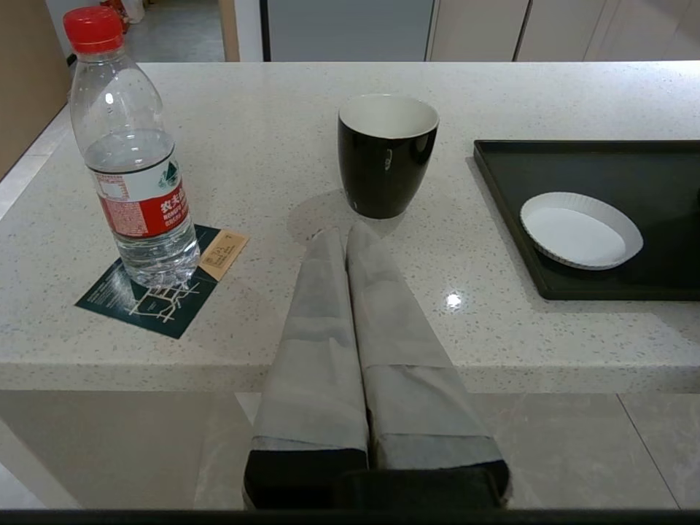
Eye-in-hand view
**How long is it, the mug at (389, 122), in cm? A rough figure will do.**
12 cm

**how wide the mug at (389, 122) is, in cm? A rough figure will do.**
8 cm

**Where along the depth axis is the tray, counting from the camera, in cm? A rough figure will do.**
52 cm

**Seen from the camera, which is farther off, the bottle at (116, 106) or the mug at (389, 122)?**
The mug

